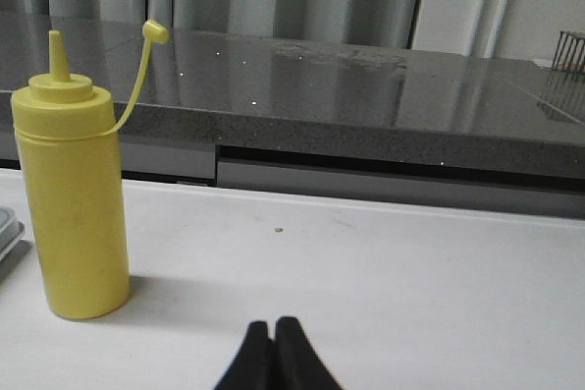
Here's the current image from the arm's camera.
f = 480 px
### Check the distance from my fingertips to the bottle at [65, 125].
Approx. 24.0 cm.

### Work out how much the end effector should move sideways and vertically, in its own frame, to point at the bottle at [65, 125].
Left by 13.1 cm and up by 2.3 cm.

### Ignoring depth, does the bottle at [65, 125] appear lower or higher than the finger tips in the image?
Higher.

